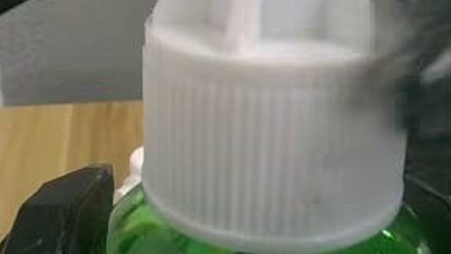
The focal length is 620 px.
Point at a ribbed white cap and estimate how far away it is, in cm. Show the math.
Position in the image: (276, 156)
Edge pixels: (157, 3), (392, 3)
Span in pixels = 392 - 157 = 235 px
Actual span ≈ 2.3 cm
Distance = focal length × actual span / span in pixels = 620 × 2.3 / 235 = 6.1 cm
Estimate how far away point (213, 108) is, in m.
0.057
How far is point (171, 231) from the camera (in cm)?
6.6
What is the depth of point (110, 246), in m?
0.070
